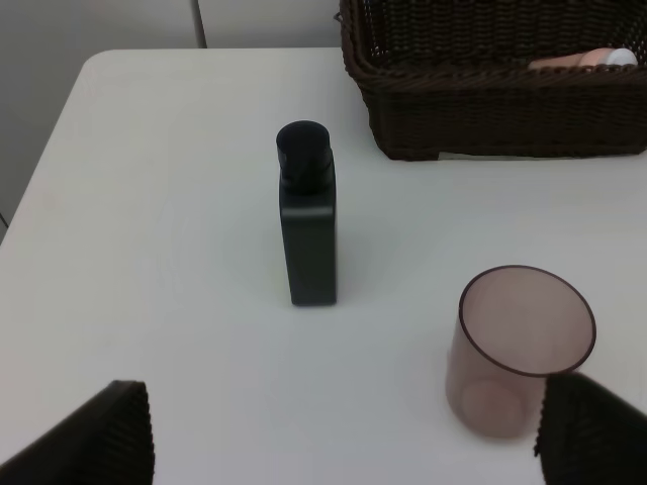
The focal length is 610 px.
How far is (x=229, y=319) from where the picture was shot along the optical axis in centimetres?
43.2

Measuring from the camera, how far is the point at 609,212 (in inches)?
19.21

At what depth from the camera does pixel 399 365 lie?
0.407 meters

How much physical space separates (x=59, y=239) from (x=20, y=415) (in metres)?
0.148

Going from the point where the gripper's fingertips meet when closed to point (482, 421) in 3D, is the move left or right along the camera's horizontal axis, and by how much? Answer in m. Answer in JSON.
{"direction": "right", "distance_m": 0.085}

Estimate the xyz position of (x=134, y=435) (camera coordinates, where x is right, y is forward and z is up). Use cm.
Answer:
(-3.5, 11.3, -3.5)

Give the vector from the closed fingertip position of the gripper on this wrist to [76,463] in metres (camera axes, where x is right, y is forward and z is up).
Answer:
(-0.041, -0.032, -0.002)

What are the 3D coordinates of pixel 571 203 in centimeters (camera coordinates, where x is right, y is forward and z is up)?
(19.5, 49.6, 3.4)

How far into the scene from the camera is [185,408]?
0.389 m

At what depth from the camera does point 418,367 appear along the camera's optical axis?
1.332 ft

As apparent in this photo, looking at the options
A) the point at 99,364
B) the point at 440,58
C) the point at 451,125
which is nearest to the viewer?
the point at 99,364

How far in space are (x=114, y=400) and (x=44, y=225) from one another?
16.95 inches

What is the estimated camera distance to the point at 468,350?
0.311 m

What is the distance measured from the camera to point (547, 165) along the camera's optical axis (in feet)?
1.721

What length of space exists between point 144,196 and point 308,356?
20.7cm

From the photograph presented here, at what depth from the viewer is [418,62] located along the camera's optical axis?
620 millimetres

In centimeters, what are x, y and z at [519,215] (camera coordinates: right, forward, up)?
(15.1, 48.9, 2.4)

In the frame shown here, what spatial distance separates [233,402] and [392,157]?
9.94 inches

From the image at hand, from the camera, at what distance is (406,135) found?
0.502m

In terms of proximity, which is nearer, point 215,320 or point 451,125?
point 215,320

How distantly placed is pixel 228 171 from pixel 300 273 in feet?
0.556

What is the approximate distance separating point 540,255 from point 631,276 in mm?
64

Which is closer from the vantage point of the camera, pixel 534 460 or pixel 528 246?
pixel 534 460

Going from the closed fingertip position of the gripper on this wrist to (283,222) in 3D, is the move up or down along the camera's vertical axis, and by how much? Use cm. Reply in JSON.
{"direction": "up", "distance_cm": 4.4}

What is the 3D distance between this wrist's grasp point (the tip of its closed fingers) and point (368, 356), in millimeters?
292

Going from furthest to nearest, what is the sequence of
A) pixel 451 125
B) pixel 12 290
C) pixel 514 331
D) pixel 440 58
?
pixel 440 58 → pixel 451 125 → pixel 12 290 → pixel 514 331
